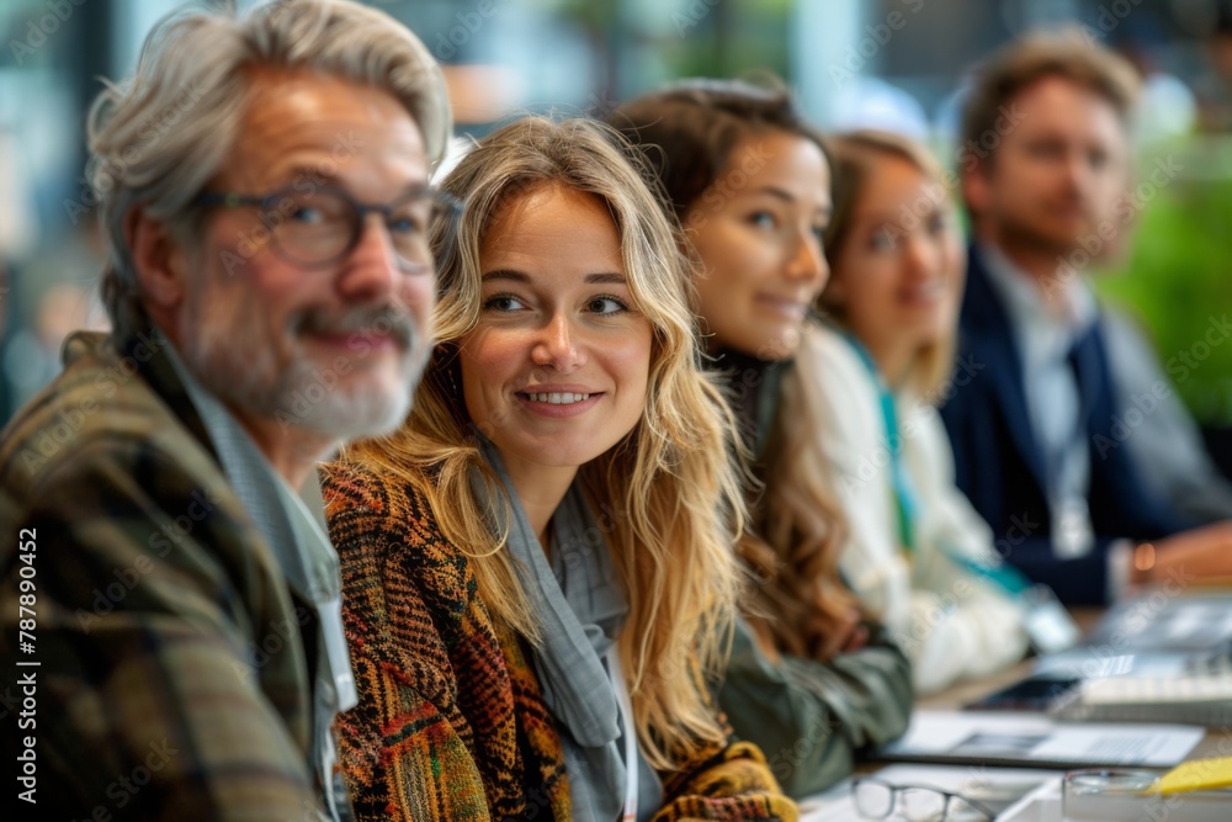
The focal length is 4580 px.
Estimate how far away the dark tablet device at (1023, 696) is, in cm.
318.6
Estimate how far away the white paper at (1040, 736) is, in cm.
302.7
